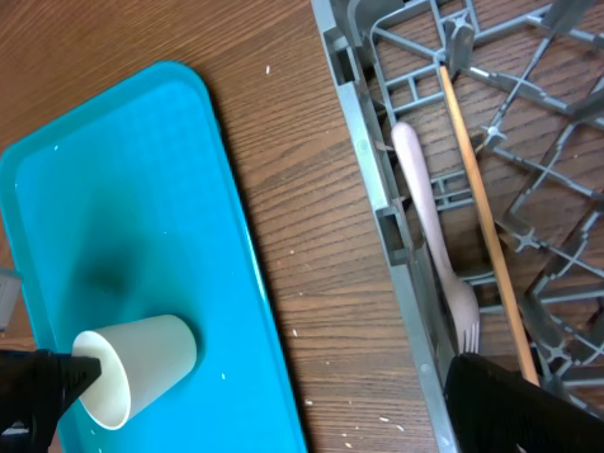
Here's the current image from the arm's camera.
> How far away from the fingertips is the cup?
0.252 m.
